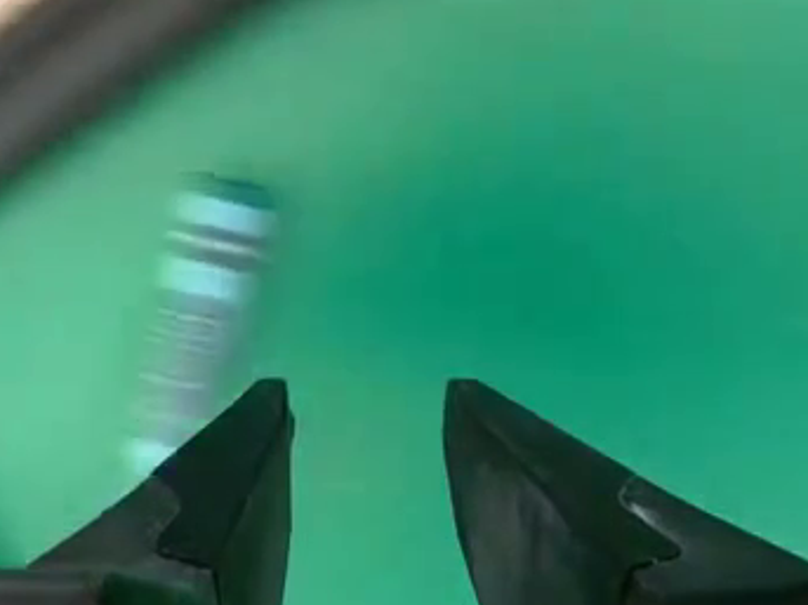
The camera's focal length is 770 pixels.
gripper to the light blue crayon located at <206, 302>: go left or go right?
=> left
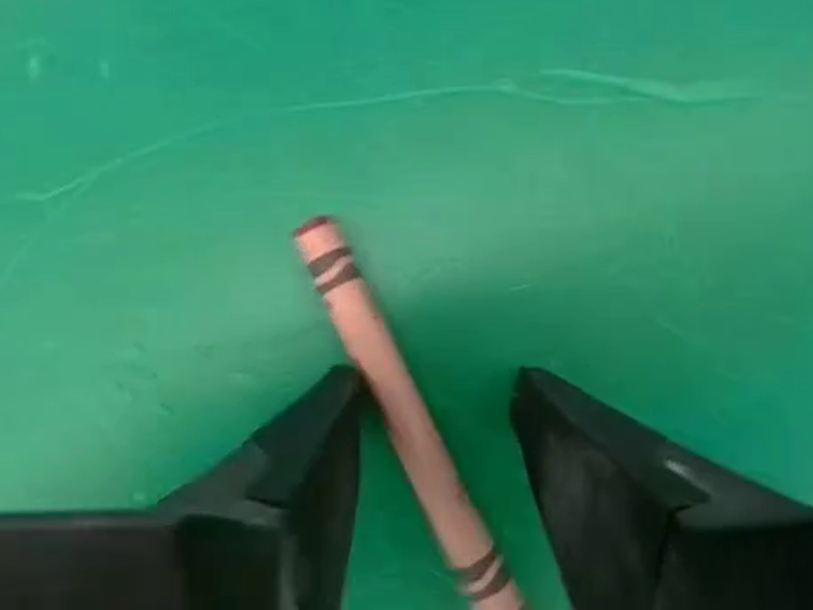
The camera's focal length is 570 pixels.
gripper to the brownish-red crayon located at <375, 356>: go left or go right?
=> left
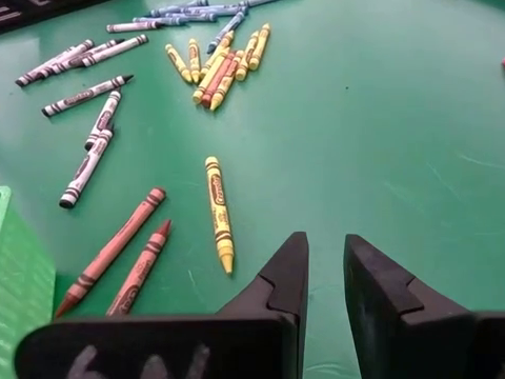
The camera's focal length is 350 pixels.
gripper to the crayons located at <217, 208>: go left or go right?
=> left
